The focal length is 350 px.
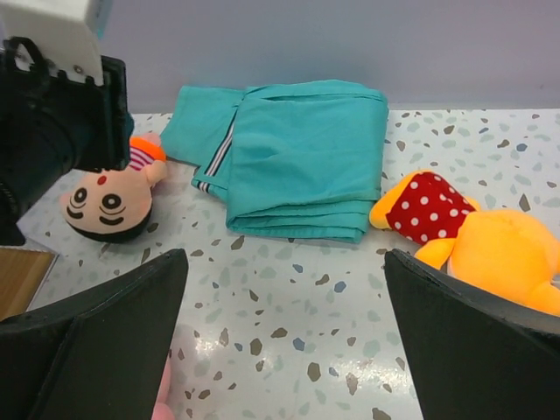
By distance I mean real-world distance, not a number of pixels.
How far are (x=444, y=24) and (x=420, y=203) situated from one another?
0.855 ft

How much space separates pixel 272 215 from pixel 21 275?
0.38 m

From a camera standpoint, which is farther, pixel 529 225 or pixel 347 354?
pixel 347 354

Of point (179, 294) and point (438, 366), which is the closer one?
point (438, 366)

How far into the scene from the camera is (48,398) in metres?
0.07

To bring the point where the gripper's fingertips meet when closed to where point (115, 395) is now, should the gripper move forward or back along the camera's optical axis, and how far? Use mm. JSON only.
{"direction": "back", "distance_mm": 59}

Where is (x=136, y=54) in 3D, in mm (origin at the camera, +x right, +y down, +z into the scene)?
(-258, -277, 587)

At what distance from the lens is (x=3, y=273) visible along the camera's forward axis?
502mm

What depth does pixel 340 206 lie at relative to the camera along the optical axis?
426 millimetres

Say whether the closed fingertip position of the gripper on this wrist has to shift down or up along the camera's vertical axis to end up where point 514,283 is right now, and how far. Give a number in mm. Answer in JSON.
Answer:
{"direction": "down", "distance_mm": 43}

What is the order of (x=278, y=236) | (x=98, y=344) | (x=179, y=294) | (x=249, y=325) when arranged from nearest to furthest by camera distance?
(x=98, y=344) < (x=179, y=294) < (x=249, y=325) < (x=278, y=236)

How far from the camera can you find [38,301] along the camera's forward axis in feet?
1.57

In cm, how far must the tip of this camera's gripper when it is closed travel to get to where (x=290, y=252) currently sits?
29.9

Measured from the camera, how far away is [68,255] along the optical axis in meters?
0.51

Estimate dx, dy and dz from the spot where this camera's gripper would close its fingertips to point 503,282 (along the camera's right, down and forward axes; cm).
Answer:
(19.7, 4.3, 15.9)

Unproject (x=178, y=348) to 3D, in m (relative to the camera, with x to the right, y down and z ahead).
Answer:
(-0.130, 0.159, 0.409)

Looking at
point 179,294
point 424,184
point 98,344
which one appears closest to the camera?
point 98,344

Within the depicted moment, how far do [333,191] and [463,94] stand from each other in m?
0.28

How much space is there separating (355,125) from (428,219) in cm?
18.0

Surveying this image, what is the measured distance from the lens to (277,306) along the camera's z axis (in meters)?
0.41

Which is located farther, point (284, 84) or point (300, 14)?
point (284, 84)

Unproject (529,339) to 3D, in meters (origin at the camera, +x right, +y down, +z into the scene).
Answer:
(0.043, 0.022, 0.060)

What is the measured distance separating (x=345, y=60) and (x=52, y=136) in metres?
0.42

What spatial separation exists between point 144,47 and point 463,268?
22.80 inches

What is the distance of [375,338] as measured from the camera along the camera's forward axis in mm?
374

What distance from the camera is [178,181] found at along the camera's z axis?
0.55 m

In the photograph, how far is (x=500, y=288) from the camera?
0.31 m
